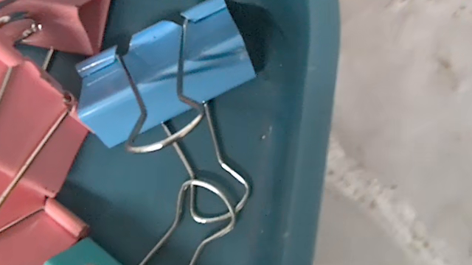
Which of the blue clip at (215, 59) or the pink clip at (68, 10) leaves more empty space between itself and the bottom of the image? the pink clip
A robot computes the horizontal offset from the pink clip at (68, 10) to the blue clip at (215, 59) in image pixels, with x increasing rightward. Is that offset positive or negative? positive
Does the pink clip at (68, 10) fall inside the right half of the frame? no
